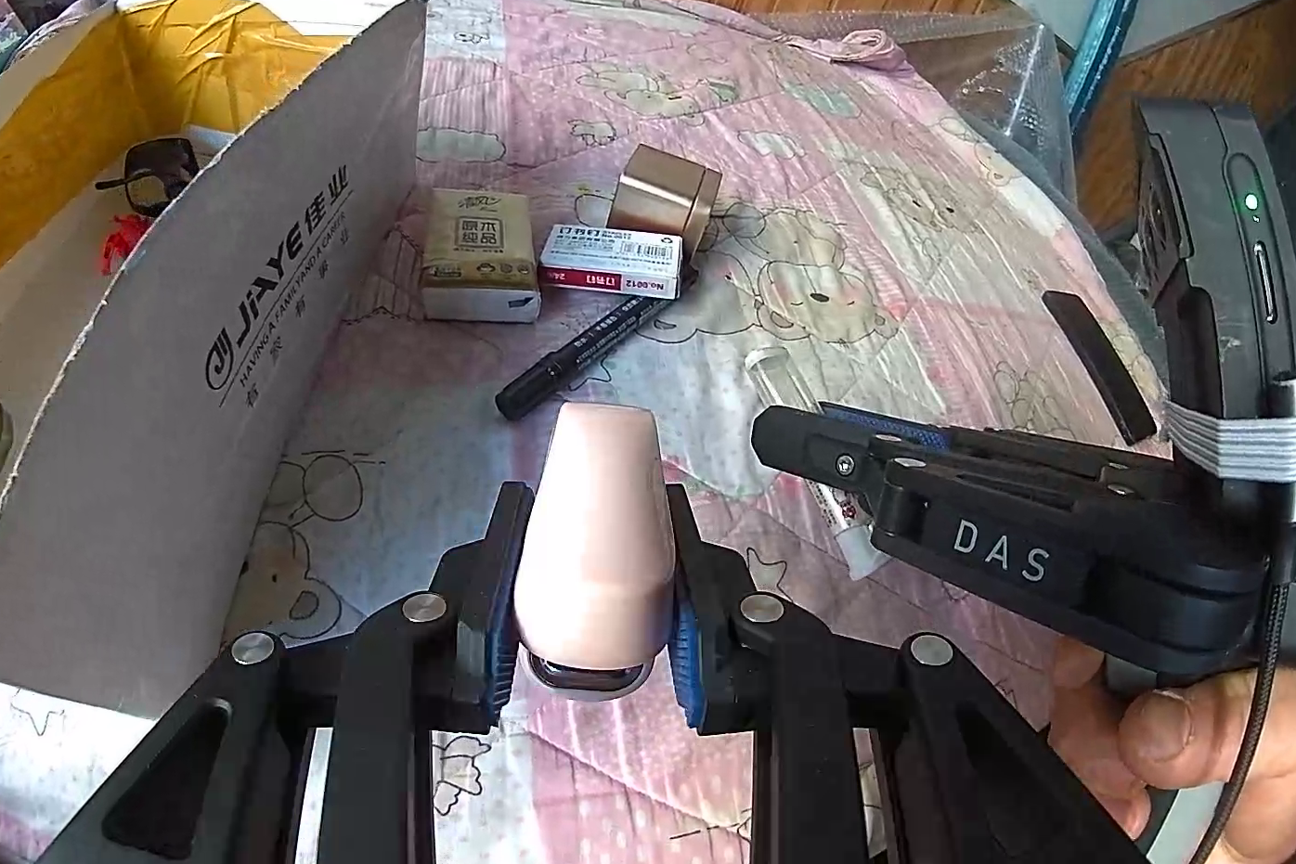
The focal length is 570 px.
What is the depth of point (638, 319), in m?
0.267
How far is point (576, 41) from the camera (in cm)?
49.1
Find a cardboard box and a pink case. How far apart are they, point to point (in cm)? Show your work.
Cardboard box: pixel (154, 315), depth ≈ 10.0 cm
Pink case: pixel (595, 540), depth ≈ 8.5 cm
Difference across the image ≈ 10.5 cm
Depth difference = 10.0 - 8.5 = 1.5 cm
Straight-line distance = √(difference across the image² + depth difference²) = √(10.5² + 1.5²) = 10.6 cm
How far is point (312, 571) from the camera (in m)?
0.176
